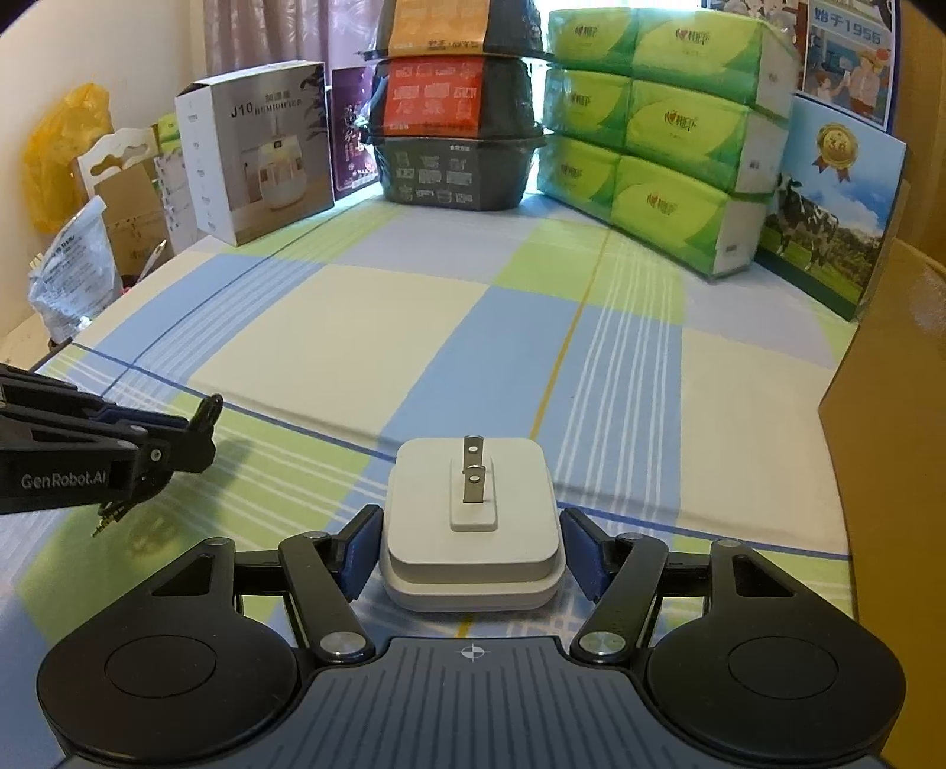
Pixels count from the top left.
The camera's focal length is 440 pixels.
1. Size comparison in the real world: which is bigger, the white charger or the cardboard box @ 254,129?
cardboard box
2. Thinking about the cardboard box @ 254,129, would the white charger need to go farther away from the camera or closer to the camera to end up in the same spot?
farther
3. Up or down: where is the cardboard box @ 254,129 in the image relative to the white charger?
up
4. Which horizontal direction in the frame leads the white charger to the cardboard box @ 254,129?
left
